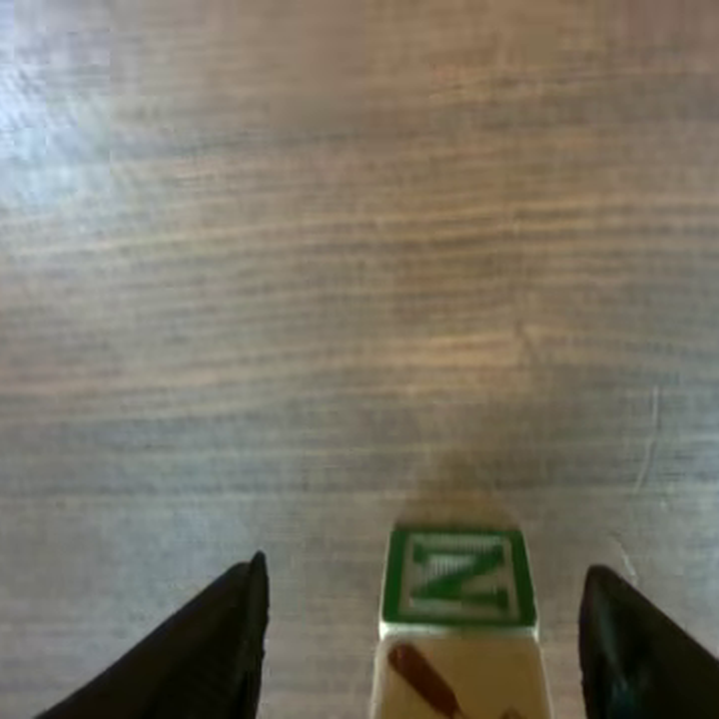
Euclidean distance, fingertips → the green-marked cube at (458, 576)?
3.3 centimetres

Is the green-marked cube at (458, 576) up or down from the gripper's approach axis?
down

